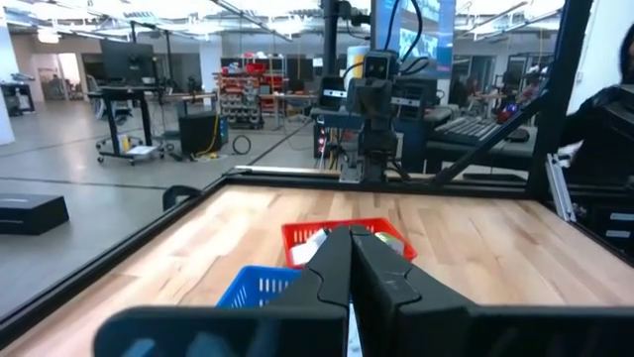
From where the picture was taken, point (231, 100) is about 4.90 meters away.
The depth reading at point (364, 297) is 0.08 meters.
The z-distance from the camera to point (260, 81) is 4.85 meters.
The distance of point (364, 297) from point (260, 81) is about 5.09 meters.
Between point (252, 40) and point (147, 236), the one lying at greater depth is point (252, 40).
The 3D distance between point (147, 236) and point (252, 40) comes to 4.76 meters.
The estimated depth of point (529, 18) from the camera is 3.95 meters.
